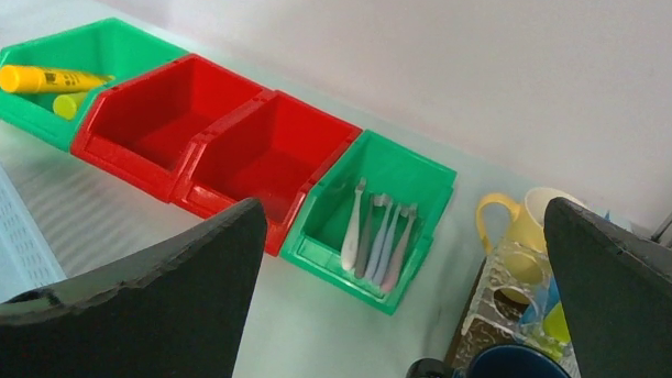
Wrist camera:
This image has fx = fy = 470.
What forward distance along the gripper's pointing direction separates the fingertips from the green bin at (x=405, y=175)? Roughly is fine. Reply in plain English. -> 25 cm in the pointing direction.
